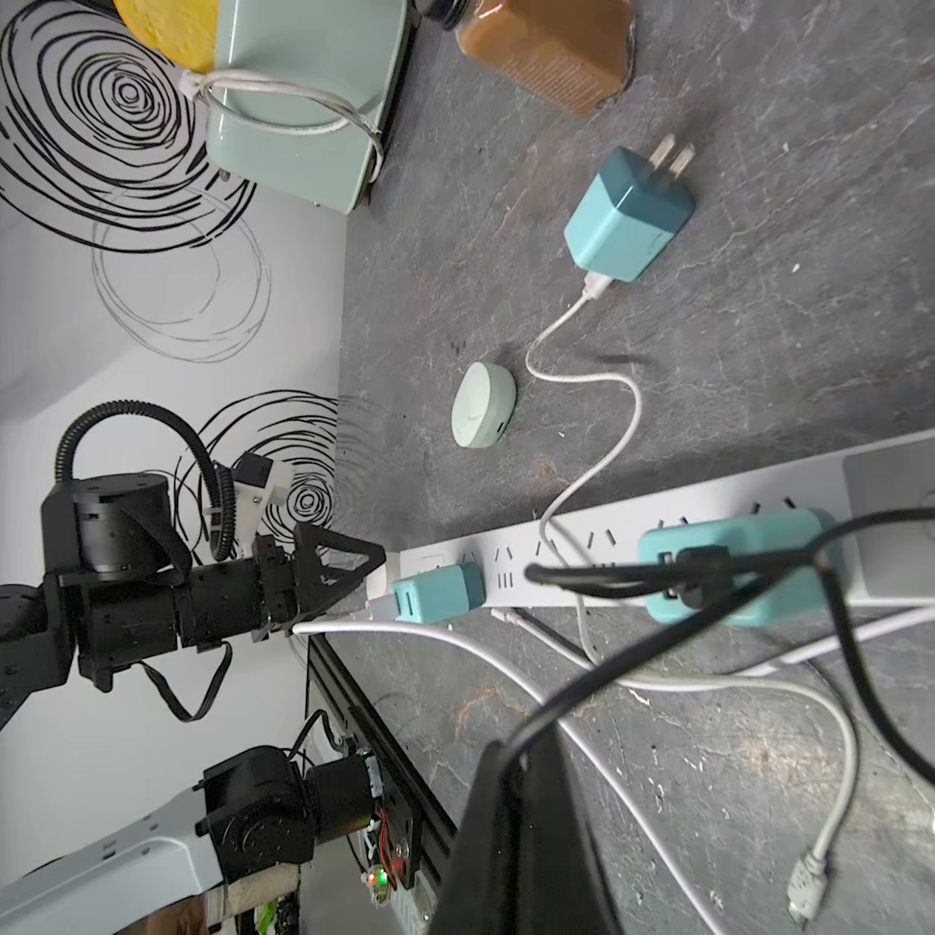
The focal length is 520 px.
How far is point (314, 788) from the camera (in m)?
0.481
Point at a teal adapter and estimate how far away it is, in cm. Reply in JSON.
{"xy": [635, 209], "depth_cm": 22.8}
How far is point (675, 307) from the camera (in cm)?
25.6
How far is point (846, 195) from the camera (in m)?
0.197
